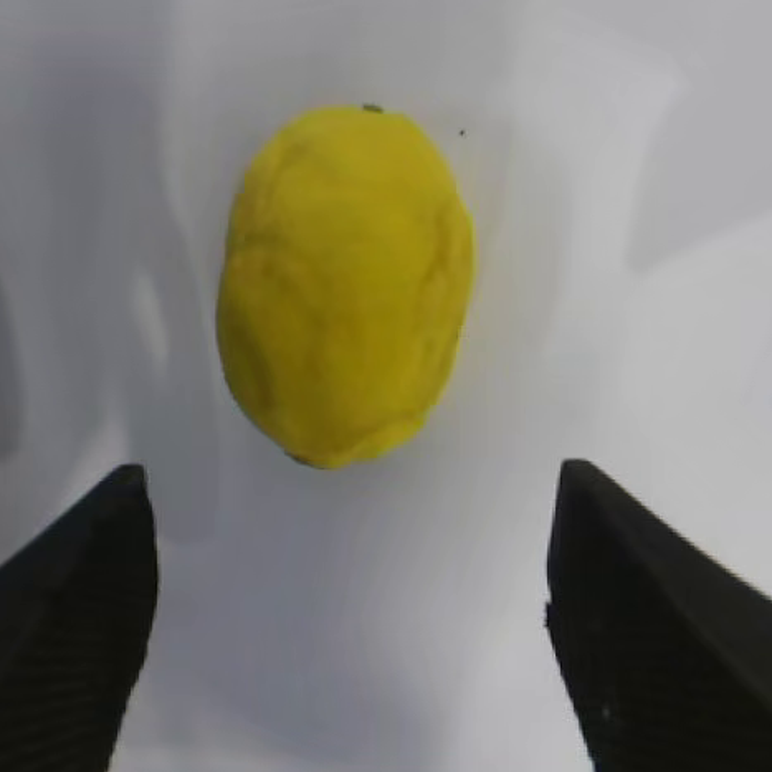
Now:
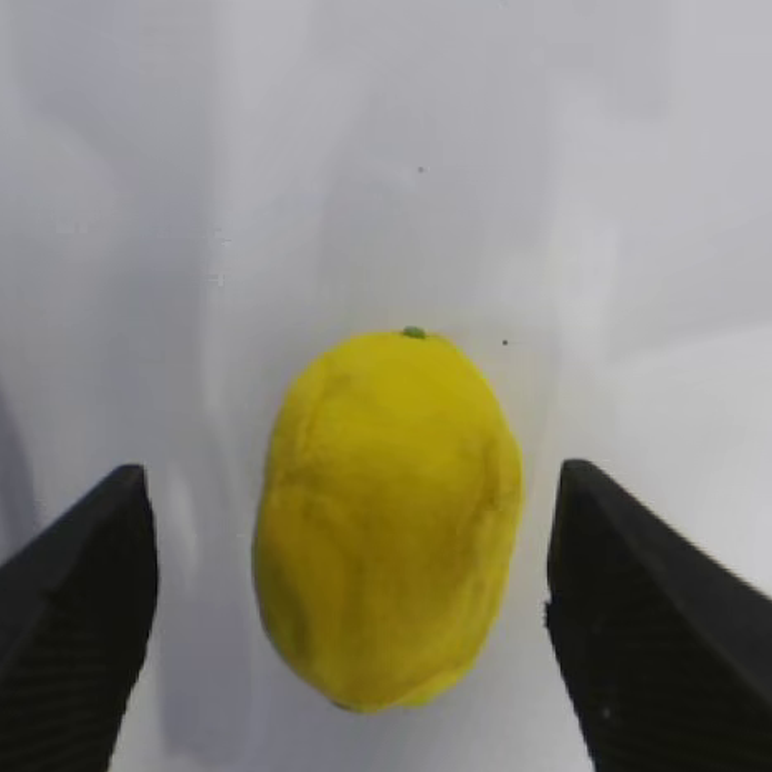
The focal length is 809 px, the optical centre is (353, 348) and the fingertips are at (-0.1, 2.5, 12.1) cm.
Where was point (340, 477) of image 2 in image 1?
[299, 238]
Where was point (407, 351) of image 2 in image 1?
[365, 124]
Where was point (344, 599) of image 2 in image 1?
[304, 352]
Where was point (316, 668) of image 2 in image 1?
[277, 418]
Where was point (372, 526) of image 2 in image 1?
[331, 283]
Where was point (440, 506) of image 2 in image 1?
[395, 266]
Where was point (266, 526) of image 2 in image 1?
[229, 288]
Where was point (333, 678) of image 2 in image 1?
[293, 427]
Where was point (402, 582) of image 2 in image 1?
[359, 336]
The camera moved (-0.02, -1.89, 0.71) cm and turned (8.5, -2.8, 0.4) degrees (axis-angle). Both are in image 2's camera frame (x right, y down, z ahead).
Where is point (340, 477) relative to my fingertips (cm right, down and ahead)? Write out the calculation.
Match in image 1: (299, 238)
Lens distortion: small
Without the rotation = (299, 238) rotated by (-8.5, 2.8, -0.4) degrees = (339, 359)
Parallax in y = 359 - 477 = -118 px
Pixels from centre = 359 - 348 = 11 px
Depth = (focal length * move down - pixels from centre * move ahead) / parallax = (809 * (-1.89) - 11 * 0.71) / (-118) = (-1529.01 - 7.81) / (-118) = -1536.82 / (-118) = 13.0 cm
Right of the camera = (x - centre x) * depth / focal length = (340 - 353) * 13.0 / 809 = -0.2 cm
Down from the camera = (y - centre y) * depth / focal length = (477 - 348) * 13.0 / 809 = 2.1 cm
Offset = (right, down, depth) - fingertips = (-0.2, 2.1, 13.0) - (-0.1, 2.5, 12.1) = (-0.1, -0.4, 0.9) cm
If I closed now, would that point be between the fingertips? maybe
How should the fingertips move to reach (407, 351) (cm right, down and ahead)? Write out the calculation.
Match in image 1: (365, 124)
Lens distortion: small
Without the rotation = (365, 124) rotated by (-8.5, 2.8, -0.4) degrees = (403, 249)
Parallax in y = 249 - 351 = -102 px
Pixels from centre = 249 - 348 = -99 px
Depth = (focal length * move down - pixels from centre * move ahead) / parallax = (809 * (-1.89) - (-99) * 0.71) / (-102) = (-1529.01 - (-70.29)) / (-102) = -1458.72 / (-102) = 14.3 cm
Right of the camera = (x - centre x) * depth / focal length = (407 - 353) * 14.3 / 809 = 1.0 cm
Down from the camera = (y - centre y) * depth / focal length = (351 - 348) * 14.3 / 809 = 0.1 cm
Offset = (right, down, depth) - fingertips = (1.0, 0.1, 14.3) - (-0.1, 2.5, 12.1) = (1.1, -2.4, 2.2) cm
If I closed now, would that point be between the fingertips? no
